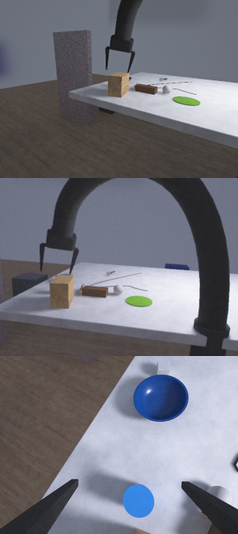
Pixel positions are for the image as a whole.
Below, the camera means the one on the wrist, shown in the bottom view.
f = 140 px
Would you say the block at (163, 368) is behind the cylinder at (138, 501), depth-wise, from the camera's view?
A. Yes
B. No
A
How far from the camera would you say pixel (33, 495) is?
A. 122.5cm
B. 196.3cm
A
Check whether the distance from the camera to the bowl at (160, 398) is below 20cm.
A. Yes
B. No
B
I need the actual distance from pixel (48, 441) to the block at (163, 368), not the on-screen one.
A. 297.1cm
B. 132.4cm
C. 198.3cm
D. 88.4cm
B
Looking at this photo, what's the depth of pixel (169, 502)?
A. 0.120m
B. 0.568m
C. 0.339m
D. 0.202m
D
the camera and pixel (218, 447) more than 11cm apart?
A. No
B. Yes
B
